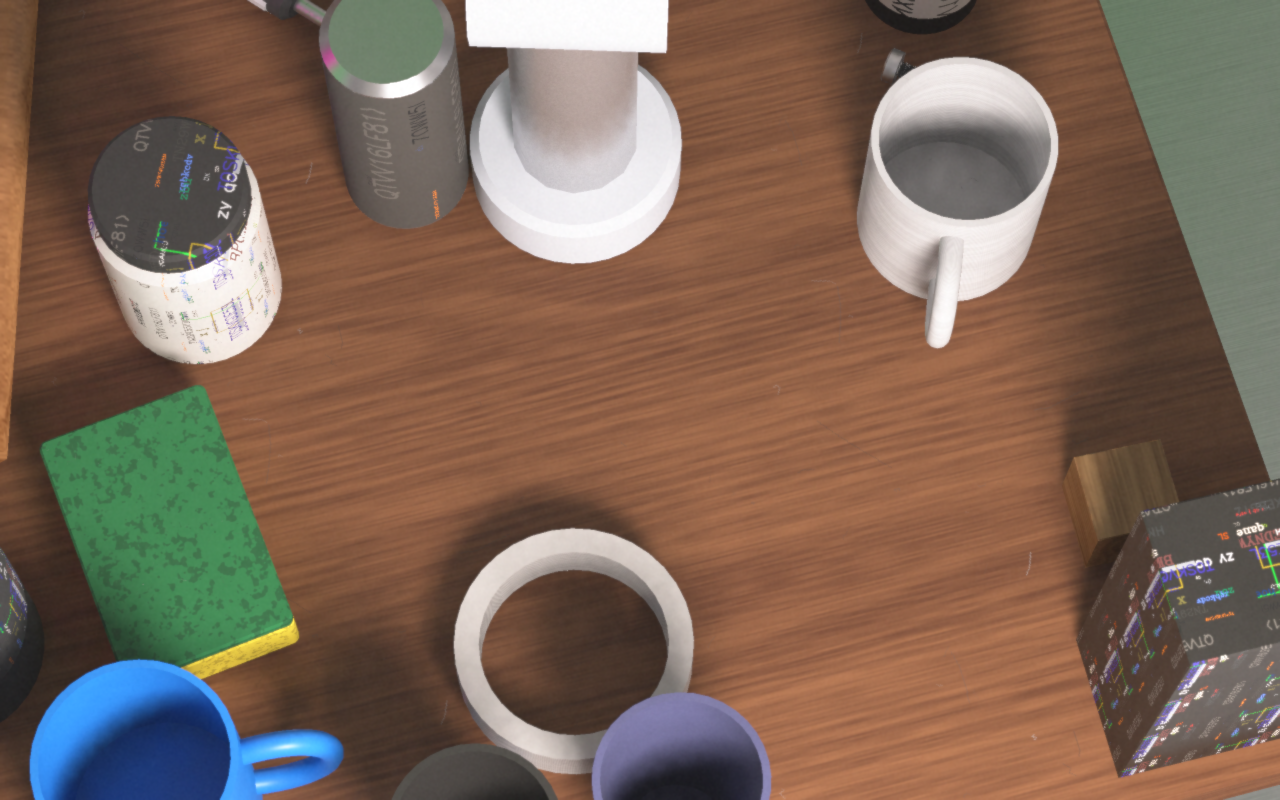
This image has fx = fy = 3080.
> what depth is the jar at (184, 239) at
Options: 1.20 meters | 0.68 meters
1.20 meters
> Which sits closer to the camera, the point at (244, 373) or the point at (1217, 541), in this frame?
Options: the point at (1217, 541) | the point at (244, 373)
the point at (1217, 541)
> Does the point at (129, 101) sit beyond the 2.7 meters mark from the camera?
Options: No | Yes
No
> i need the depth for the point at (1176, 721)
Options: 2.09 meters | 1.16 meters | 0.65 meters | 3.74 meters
1.16 meters
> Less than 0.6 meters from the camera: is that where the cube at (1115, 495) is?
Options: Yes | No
No
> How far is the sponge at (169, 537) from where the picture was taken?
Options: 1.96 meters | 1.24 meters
1.24 meters
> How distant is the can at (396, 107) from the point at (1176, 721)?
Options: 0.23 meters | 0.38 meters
0.38 meters
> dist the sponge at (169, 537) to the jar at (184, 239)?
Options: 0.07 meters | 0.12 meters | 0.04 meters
0.12 meters
